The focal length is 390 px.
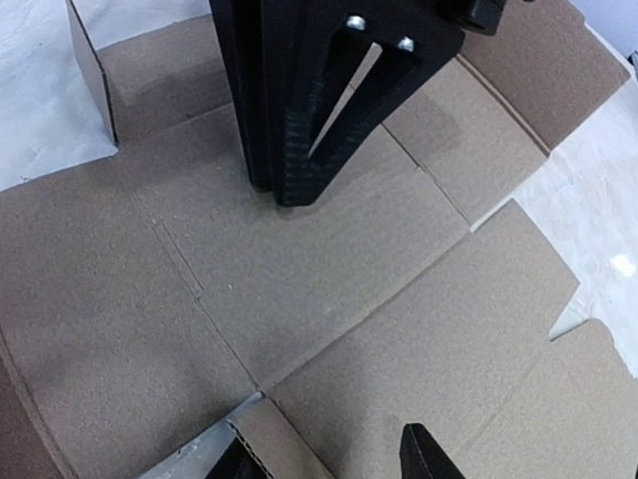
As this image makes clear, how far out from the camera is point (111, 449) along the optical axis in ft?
0.308

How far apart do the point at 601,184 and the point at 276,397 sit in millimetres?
240

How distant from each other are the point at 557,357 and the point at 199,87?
19.7cm

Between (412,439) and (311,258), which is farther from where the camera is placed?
(311,258)

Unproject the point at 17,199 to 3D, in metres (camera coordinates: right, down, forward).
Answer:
(-0.112, -0.015, 0.116)

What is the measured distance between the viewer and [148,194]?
13.1 cm

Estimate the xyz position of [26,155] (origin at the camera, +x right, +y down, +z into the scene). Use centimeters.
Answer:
(-11.6, -3.4, 12.4)

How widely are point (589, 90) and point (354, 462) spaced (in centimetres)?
18.8

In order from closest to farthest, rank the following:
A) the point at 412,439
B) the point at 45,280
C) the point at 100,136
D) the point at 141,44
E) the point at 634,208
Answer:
the point at 412,439, the point at 45,280, the point at 100,136, the point at 141,44, the point at 634,208

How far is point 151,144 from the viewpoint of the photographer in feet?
0.460

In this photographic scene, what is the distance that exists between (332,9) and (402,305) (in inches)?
3.95

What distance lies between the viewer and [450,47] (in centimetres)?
10.3

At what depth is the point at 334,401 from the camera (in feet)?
0.388

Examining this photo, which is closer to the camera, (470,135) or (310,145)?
(310,145)

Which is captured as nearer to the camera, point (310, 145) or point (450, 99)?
point (310, 145)

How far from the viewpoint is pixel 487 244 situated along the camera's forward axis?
16.1cm

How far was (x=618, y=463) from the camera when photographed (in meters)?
0.133

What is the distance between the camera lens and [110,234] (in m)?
0.121

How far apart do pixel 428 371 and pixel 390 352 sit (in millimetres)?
16

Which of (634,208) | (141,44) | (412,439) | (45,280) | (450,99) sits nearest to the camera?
(412,439)

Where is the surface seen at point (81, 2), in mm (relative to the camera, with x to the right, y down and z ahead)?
(-133, -132, 164)

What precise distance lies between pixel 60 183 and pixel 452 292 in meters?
0.155

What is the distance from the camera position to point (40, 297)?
105 mm
